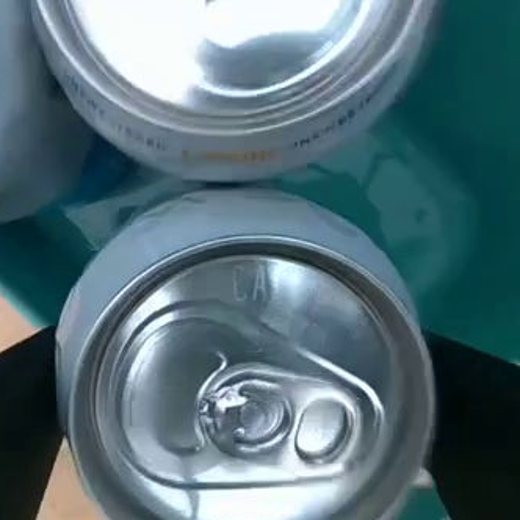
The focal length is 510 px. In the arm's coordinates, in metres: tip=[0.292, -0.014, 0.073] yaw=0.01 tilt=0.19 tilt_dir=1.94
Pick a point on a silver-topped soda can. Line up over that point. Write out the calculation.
Silver-topped soda can: at (238, 390)
Spot straight below the gripper: (232, 349)
Error right in the picture ≈ 0.000 m
Error up in the picture ≈ 0.006 m (as if seen from straight overhead; perspective puts the point's pixel below the landing spot)
Picture right, in the arm's axes = (cos(yaw), sin(yaw)) = (cos(0.01), sin(0.01)) = (1.000, 0.010)
Picture up, in the arm's axes = (-sin(yaw), cos(yaw)) = (-0.010, 1.000)
Move = error right * picture right + error up * picture up = 0.000 * (1.000, 0.010) + 0.006 * (-0.010, 1.000) = (0.000, 0.006) m
New position = tip + move = (0.292, -0.014) + (0.000, 0.006) = (0.292, -0.008) m
Length of the move = sqrt(0.000^2 + 0.006^2) = 0.006 m
Already lined up (within 0.02 m)? 0.006 < 0.02, so yes
